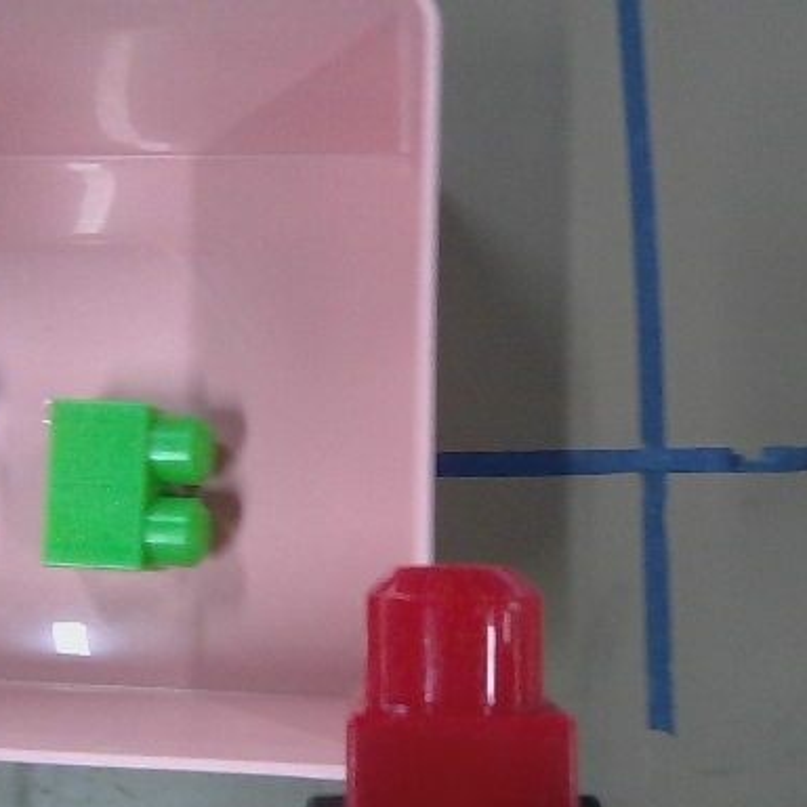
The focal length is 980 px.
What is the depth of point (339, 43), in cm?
33.1
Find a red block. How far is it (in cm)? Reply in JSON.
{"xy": [463, 757], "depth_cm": 13.3}
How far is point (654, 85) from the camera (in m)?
0.40
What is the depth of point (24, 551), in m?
0.40
